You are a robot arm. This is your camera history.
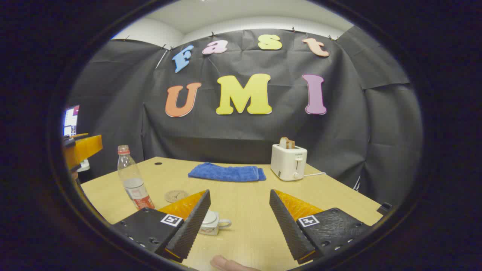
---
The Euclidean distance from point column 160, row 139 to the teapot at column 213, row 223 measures 87.5cm.
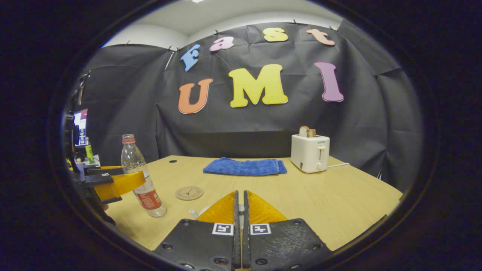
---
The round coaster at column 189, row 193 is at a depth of 34.0cm.
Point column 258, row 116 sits 70.5cm from the camera.
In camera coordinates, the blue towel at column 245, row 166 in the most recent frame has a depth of 55.1cm.
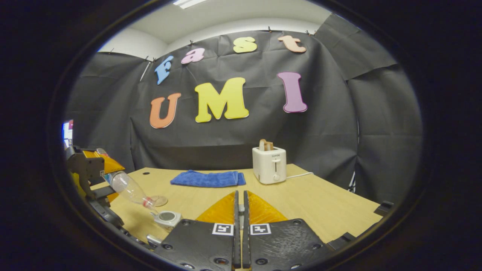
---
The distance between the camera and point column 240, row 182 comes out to 53.8cm.
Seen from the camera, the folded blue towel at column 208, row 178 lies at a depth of 58.5cm.
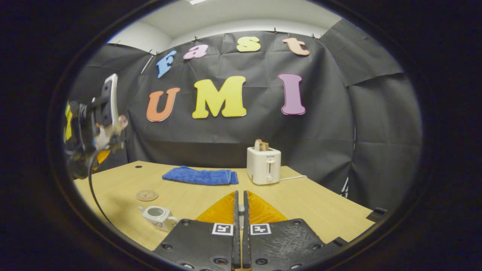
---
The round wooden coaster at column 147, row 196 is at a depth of 31.6cm.
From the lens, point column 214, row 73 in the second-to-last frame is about 72.0cm away.
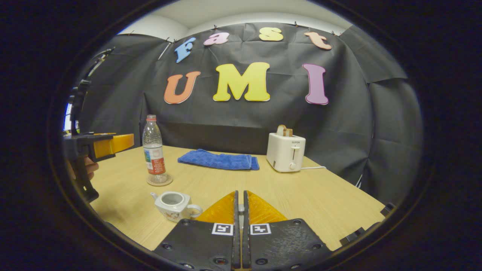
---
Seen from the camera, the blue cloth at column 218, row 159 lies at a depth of 56.9cm.
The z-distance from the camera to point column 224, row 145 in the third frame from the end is 75.1cm.
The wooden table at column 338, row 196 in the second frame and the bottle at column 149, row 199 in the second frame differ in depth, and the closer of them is the bottle.
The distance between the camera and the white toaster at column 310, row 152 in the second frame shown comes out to 41.7cm.
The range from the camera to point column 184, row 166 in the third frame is 82.6cm.
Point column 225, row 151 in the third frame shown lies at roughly 76.0cm from the camera.
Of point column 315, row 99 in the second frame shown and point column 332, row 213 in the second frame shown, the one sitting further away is point column 315, row 99 in the second frame shown.
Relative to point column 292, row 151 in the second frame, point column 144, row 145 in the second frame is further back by 19.2cm.
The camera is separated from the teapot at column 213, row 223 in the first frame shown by 19.4cm.
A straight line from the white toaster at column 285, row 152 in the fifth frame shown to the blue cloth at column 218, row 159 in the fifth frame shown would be 30.2cm long.
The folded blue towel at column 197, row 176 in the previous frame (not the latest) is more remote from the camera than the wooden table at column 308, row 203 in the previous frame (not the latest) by 25.1cm.
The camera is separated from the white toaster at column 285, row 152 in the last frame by 44.7cm.
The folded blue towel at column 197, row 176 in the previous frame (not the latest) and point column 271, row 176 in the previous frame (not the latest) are 33.8cm apart.
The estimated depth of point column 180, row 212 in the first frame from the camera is 8.2cm.
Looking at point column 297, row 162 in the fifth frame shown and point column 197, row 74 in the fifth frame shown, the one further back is point column 197, row 74 in the fifth frame shown.
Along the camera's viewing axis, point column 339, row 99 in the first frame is 54.8cm out.
